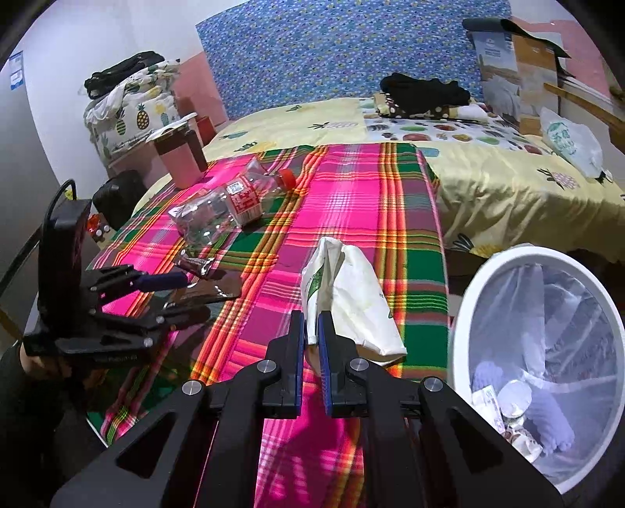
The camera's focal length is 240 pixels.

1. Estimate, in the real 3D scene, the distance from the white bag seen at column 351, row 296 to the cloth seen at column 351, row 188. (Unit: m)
~0.21m
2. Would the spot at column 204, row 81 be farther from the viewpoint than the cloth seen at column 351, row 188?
yes
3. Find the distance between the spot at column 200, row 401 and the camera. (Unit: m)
~0.06m
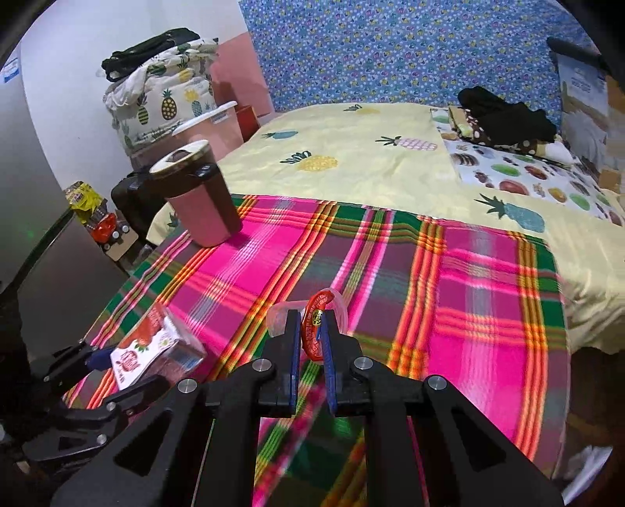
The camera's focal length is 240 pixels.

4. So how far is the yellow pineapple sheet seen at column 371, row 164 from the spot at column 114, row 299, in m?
~0.63m
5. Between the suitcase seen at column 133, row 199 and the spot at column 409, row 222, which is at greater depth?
the suitcase seen at column 133, row 199
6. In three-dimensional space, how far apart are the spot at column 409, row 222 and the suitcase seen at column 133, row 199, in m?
~1.01m
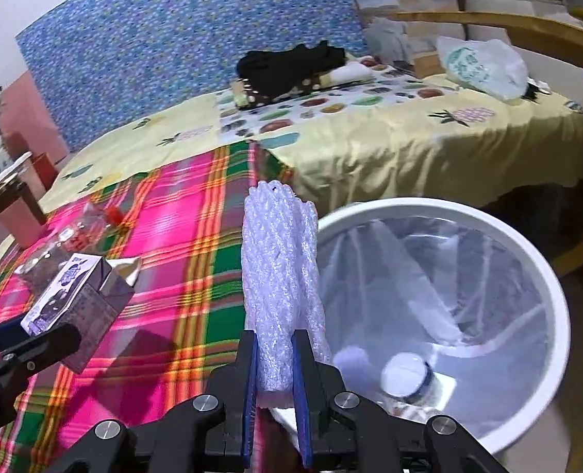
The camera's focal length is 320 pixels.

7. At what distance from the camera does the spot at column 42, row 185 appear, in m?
~1.14m
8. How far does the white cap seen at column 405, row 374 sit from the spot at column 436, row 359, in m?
~0.08m
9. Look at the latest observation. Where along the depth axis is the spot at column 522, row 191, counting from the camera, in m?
~0.73m
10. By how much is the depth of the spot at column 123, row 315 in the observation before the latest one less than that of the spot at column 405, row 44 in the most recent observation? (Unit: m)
0.71m
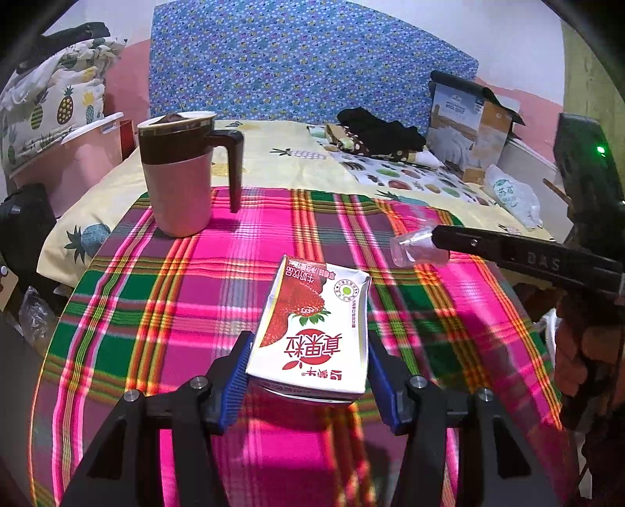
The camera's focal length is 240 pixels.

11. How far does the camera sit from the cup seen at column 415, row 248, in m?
~0.19m
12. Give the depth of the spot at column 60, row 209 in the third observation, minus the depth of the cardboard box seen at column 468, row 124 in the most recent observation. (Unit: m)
-0.29m
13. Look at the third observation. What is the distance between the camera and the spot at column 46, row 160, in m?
~1.24m
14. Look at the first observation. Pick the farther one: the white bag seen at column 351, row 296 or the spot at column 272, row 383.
the white bag seen at column 351, row 296
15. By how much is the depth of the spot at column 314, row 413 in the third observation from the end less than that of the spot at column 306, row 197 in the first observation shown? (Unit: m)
0.15m
